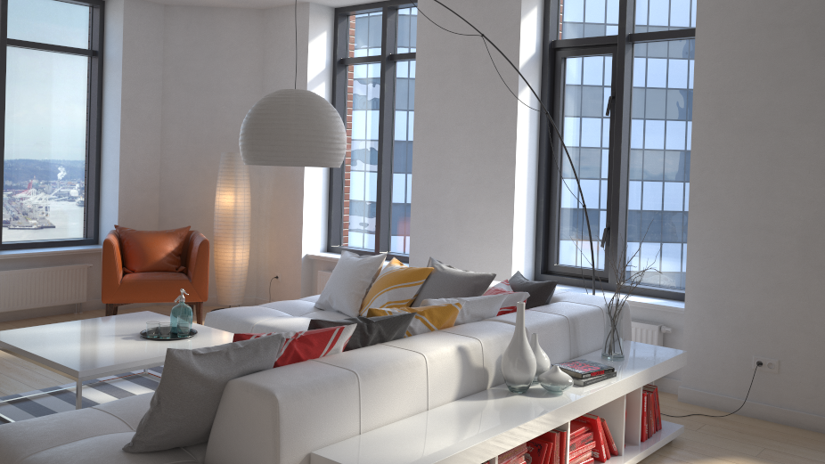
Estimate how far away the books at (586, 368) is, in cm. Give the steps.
Opposite edges: (560, 368), (614, 368)
Actual span ≈ 26.0 cm
Span in the image = 614 - 560 = 54 px
Focal length ≈ 790 px
Distance = focal length · actual span / span in the image = 790 · 26.0 / 54 = 380.4 cm
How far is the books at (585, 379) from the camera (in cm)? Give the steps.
Opposite edges: (561, 371), (613, 369)
Actual span ≈ 25.0 cm
Span in the image = √((613 - 561)² + (371 - 369)²) = 52 px
Distance = focal length · actual span / span in the image = 790 · 25.0 / 52 = 379.8 cm
